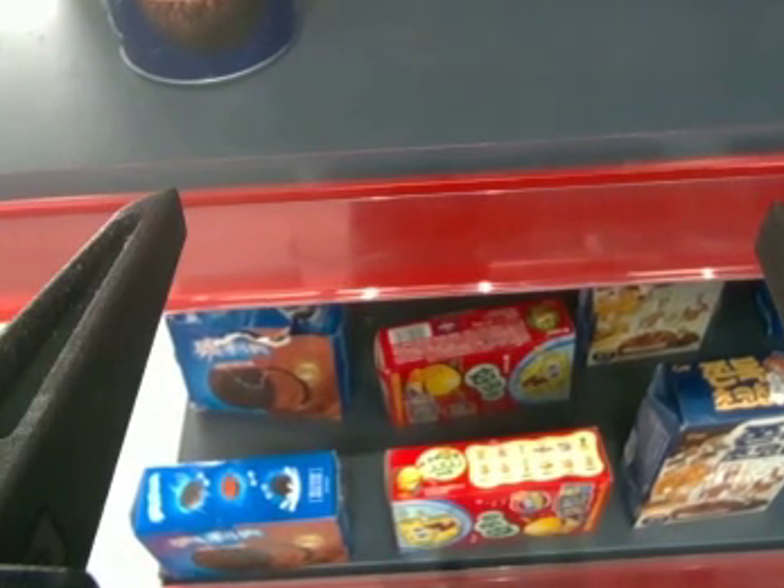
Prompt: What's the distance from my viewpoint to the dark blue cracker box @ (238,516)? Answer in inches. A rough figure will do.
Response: Looks like 18 inches.

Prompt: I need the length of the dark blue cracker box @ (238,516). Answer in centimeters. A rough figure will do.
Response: Probably 13 centimeters.

